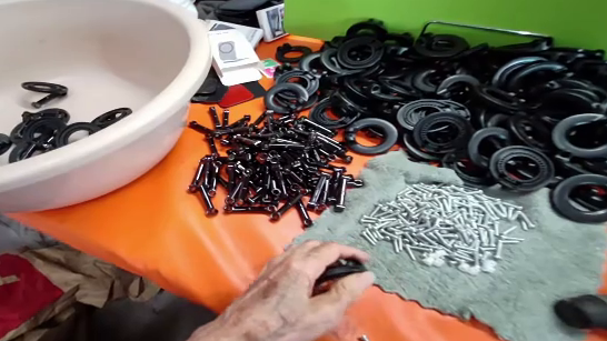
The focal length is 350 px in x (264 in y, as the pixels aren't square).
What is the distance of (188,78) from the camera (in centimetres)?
28.1

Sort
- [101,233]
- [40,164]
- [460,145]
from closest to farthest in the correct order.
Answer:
[40,164] < [101,233] < [460,145]

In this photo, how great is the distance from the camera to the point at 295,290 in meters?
0.227

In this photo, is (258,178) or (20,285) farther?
(20,285)

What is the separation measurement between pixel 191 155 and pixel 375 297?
0.265 meters

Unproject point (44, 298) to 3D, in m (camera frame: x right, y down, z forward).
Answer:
(-0.467, 0.308, 0.561)

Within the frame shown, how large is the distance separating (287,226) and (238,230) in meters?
0.048

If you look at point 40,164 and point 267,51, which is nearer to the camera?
point 40,164

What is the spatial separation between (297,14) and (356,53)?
0.136m

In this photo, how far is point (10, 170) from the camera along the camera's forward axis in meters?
0.202

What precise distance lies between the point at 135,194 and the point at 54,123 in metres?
0.180

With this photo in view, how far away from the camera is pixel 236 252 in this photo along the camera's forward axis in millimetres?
324

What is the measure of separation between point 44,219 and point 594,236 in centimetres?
53.4

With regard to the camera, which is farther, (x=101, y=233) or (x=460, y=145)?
(x=460, y=145)

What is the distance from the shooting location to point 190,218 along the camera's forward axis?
1.133ft

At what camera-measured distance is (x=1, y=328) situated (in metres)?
0.499

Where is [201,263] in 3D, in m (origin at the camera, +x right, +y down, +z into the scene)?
(-0.095, 0.114, 0.312)

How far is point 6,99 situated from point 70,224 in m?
0.276

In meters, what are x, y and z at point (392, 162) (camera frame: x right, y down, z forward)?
(0.092, -0.012, 0.397)

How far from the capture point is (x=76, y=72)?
0.456m

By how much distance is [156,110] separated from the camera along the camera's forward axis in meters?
0.255

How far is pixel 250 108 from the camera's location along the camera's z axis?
0.461m

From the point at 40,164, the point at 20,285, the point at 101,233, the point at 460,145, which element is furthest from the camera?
the point at 20,285
